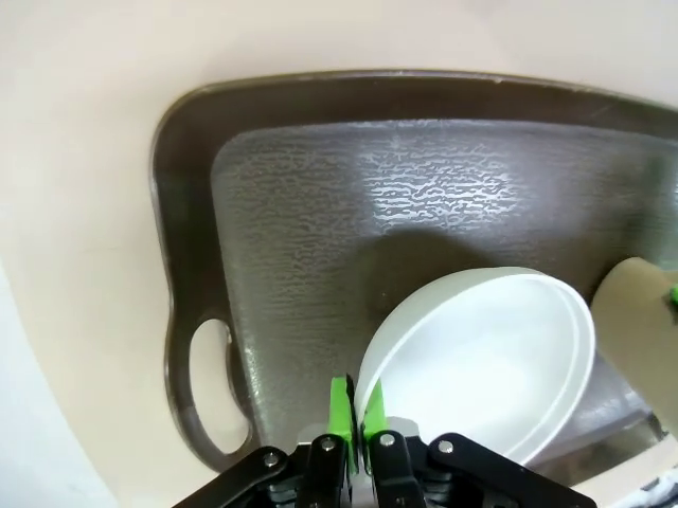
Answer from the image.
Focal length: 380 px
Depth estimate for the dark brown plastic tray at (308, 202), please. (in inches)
Approximately 6.9 inches
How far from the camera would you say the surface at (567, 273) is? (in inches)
Approximately 8.6 inches
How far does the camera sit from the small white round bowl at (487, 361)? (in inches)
Approximately 6.9 inches
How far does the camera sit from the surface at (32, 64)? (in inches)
Approximately 5.1 inches
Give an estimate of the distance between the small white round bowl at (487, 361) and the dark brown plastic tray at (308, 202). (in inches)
Approximately 4.6 inches
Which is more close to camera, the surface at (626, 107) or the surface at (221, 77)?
The surface at (221, 77)
